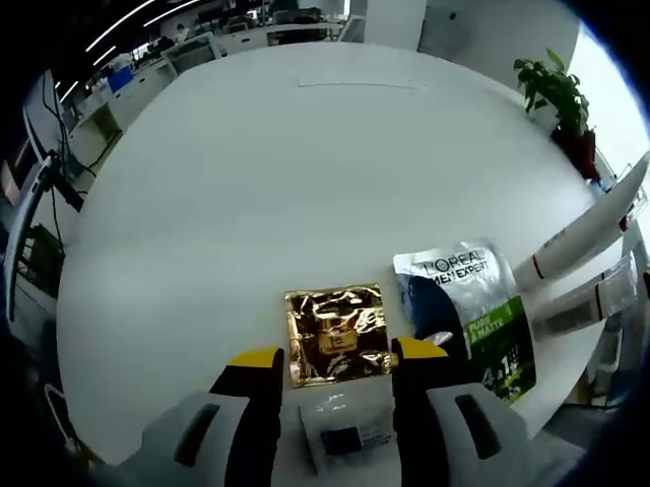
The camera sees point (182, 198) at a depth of 18 cm.
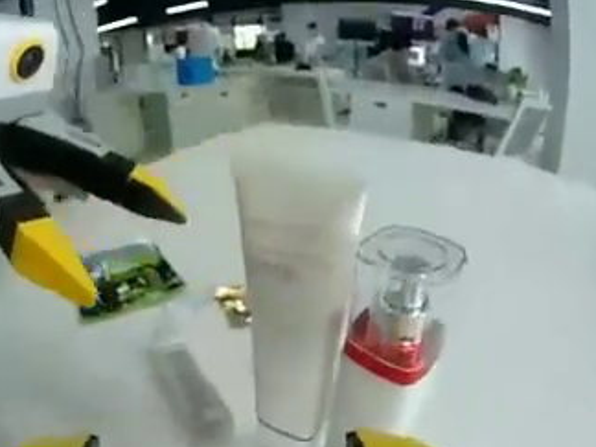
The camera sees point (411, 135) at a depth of 233 cm.
